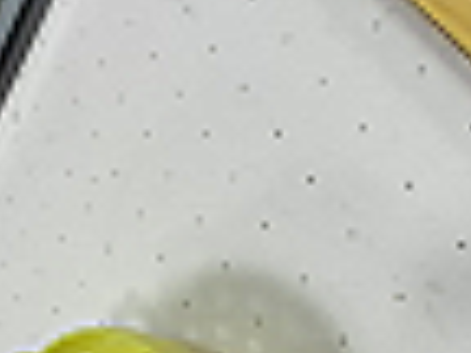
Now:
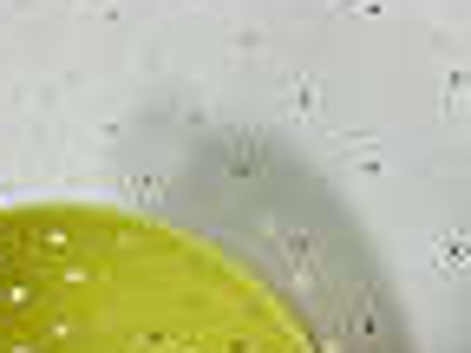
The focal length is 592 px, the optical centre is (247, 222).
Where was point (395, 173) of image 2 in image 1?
[315, 287]
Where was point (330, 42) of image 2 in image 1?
[284, 193]
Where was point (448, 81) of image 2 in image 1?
[346, 233]
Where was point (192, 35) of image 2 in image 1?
[198, 165]
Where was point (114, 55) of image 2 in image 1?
[144, 164]
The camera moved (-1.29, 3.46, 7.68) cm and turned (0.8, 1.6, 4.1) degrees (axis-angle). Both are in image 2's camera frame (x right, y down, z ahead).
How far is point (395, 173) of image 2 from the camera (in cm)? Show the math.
Match in image 1: (315, 287)
Lens distortion: small
Without the rotation = (315, 287) rotated by (-0.8, -1.6, -4.1) degrees = (303, 291)
Disparity in y = 291 - 173 = 118 px
Pixels from centre = 291 - 222 = 69 px
Depth = (focal length * move down - pixels from centre * move ahead) / disparity = (592 * 3.46 - 69 * 7.68) / 118 = (2048.32 - 529.92) / 118 = 1518.4 / 118 = 12.9 cm
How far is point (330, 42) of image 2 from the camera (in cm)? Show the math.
Match in image 1: (284, 193)
Lens distortion: small
Without the rotation = (284, 193) rotated by (-0.8, -1.6, -4.1) degrees = (266, 199)
Disparity in y = 199 - 42 = 157 px
Pixels from centre = 199 - 222 = -23 px
Depth = (focal length * move down - pixels from centre * move ahead) / disparity = (592 * 3.46 - (-23) * 7.68) / 157 = (2048.32 - (-176.64)) / 157 = 2224.96 / 157 = 14.2 cm
